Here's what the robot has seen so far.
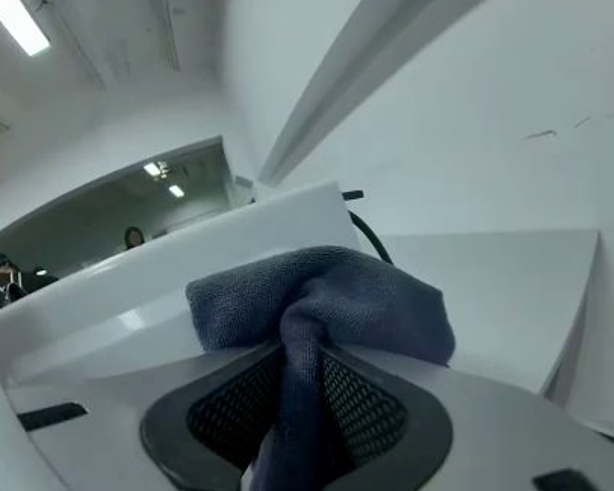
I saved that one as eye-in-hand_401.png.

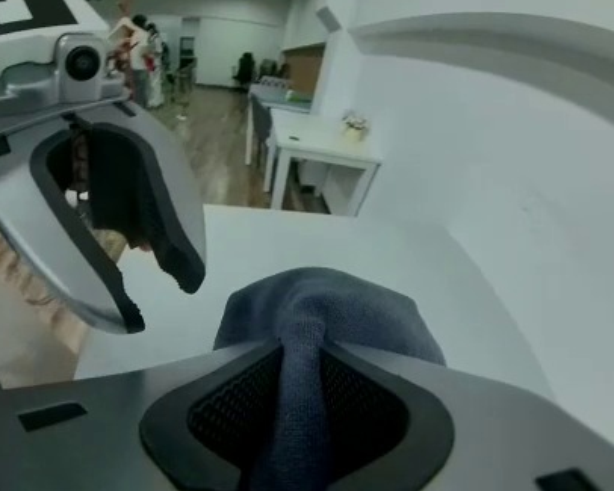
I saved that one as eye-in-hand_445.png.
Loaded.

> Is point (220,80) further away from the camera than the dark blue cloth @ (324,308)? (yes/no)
Yes.
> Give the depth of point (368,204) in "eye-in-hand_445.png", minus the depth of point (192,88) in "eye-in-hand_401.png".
-71.5 cm.
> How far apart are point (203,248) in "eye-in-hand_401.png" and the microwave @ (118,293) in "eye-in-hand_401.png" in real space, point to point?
Approximately 6.7 cm.
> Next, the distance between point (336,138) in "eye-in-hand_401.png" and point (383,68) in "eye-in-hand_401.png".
Approximately 46.2 cm.
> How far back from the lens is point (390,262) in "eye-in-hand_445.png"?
Approximately 59.7 cm.
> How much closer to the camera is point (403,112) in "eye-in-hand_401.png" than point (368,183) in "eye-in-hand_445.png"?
66.3 cm.
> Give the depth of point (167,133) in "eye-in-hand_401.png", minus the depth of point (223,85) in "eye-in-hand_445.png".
-298.2 cm.
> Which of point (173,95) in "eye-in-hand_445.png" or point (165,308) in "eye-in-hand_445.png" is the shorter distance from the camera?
Point (165,308) in "eye-in-hand_445.png".
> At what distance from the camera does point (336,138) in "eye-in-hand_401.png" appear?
Approximately 107.5 cm.
